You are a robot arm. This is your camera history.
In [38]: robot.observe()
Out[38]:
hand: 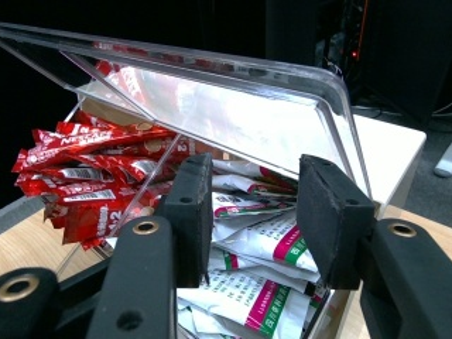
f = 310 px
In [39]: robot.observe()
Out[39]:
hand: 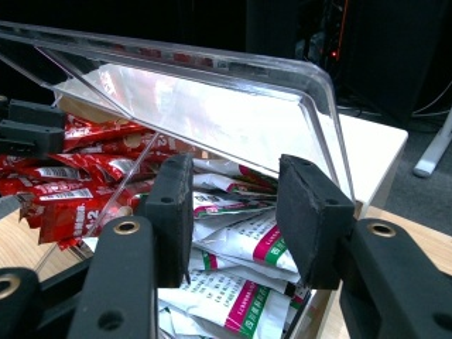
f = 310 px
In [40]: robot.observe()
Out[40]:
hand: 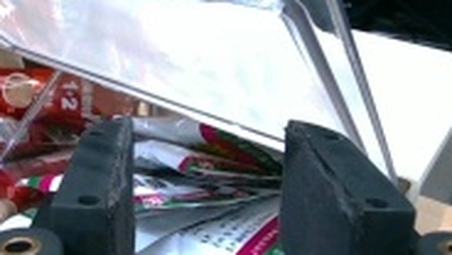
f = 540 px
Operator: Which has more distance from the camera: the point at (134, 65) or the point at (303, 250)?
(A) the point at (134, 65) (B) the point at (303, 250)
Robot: (A)
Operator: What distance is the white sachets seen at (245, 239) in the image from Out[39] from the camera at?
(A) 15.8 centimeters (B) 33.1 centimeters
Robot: (A)
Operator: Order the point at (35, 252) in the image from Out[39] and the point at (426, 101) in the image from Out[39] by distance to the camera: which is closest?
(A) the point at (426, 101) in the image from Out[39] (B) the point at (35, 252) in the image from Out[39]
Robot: (B)
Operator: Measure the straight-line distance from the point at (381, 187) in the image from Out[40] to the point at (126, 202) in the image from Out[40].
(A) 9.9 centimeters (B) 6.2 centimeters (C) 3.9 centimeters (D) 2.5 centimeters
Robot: (C)
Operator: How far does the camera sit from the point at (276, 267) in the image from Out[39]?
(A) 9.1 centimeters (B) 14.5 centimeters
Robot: (B)
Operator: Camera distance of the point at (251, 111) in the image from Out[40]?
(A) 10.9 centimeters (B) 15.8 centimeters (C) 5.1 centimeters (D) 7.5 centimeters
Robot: (B)
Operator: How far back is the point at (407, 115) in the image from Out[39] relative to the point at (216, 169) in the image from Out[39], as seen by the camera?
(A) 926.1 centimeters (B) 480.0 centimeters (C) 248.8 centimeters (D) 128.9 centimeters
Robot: (D)
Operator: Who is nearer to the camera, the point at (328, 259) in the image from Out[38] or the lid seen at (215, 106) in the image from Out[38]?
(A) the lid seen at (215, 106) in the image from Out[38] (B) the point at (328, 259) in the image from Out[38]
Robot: (B)
